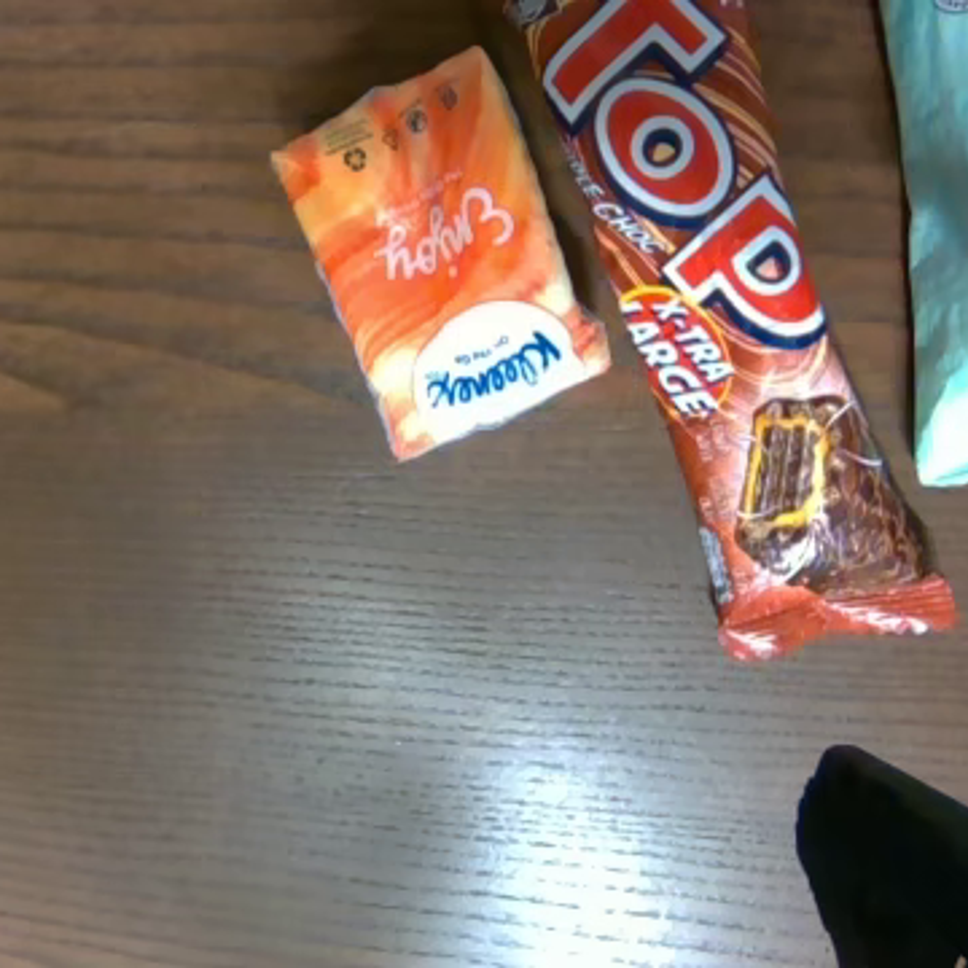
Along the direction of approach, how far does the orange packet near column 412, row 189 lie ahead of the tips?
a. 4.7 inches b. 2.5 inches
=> a. 4.7 inches
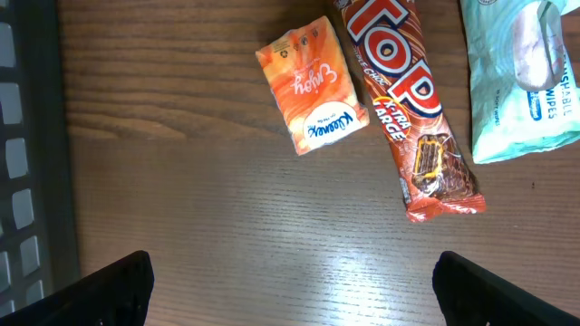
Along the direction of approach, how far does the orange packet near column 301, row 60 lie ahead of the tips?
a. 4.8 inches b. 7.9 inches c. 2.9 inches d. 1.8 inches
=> a. 4.8 inches
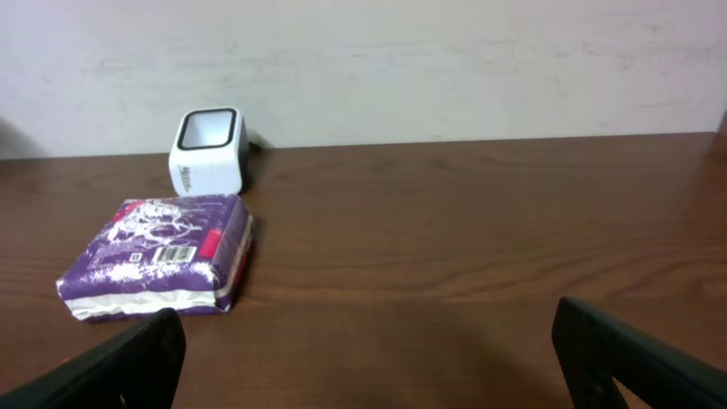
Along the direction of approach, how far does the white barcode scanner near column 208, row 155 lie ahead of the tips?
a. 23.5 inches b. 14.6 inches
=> b. 14.6 inches
